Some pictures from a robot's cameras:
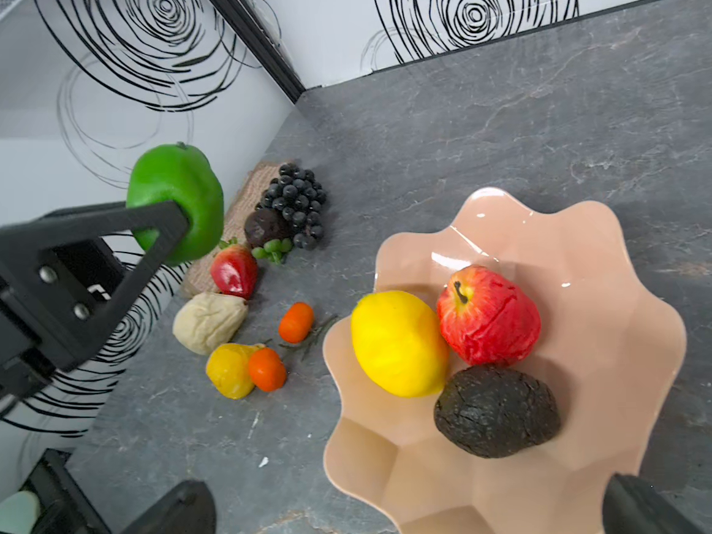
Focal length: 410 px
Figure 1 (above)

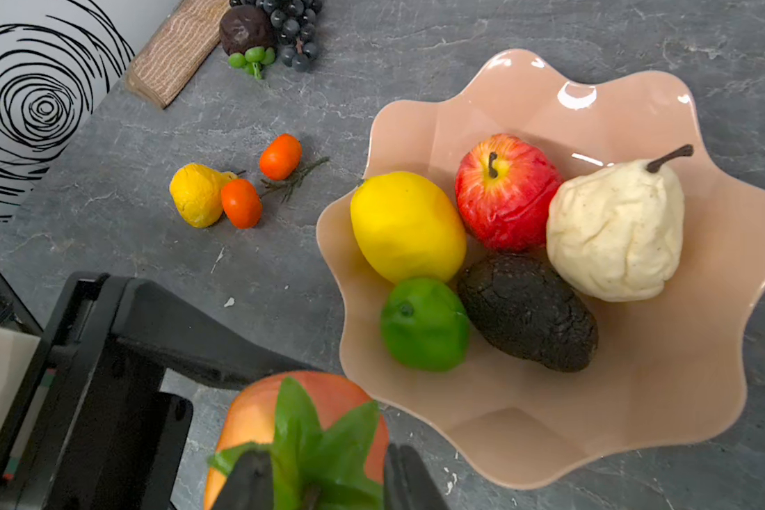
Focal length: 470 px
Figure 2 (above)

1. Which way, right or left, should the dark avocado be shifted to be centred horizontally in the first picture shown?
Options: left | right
left
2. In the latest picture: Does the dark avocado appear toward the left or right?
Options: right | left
right
